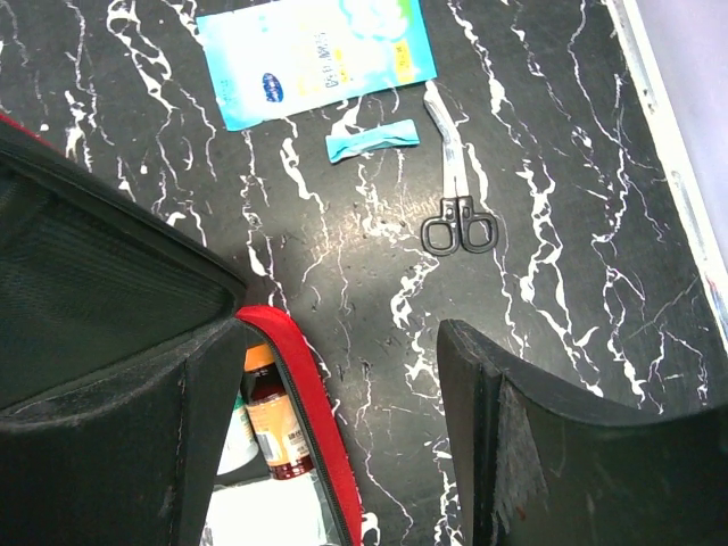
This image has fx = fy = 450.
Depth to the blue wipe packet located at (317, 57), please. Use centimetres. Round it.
The blue wipe packet located at (317, 57) sits about 35 centimetres away.
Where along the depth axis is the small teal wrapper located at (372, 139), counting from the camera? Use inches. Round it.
About 14 inches.
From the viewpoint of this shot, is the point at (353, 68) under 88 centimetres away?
Yes
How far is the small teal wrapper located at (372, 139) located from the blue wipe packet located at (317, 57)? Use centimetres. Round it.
Straight line: 8 centimetres.
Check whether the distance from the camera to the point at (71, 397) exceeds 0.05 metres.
Yes
